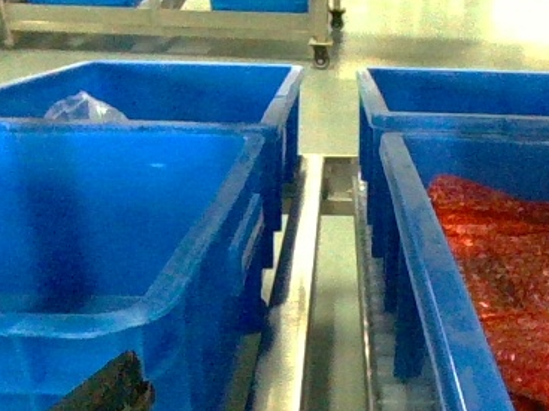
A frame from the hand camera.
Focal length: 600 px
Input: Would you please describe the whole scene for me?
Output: Several open blue bins stand in two rows on either side of a gap with metal rails running along it. A bin on the right holds something red and shiny, and one at the back left has a piece of clear or whitish material in it. Behind them is a pale floor with a metal frame on wheels.
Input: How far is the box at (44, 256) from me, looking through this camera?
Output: Approximately 56.5 cm
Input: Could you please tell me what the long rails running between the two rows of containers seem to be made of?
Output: They seem to be made of shiny, silver-coloured metal.
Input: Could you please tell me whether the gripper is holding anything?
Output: No held object is visible; there is only a dark shape at the lower left edge, which may be part of the gripper.
